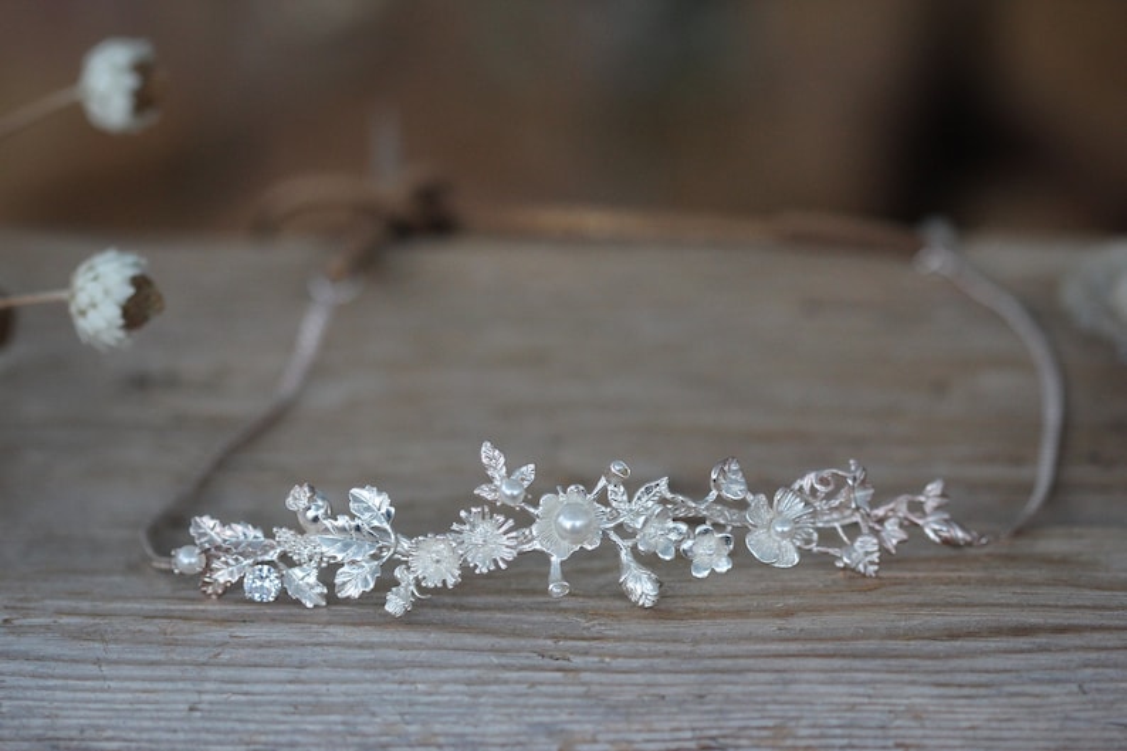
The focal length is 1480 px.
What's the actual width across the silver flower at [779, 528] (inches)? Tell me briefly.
0.5 in
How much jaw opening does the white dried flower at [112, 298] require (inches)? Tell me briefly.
Around 0.7 in, I'd say.
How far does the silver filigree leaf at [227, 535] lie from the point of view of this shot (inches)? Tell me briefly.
Roughly 9.8 in.
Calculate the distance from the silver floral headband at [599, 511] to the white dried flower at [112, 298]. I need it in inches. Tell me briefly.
Roughly 3.7 in.
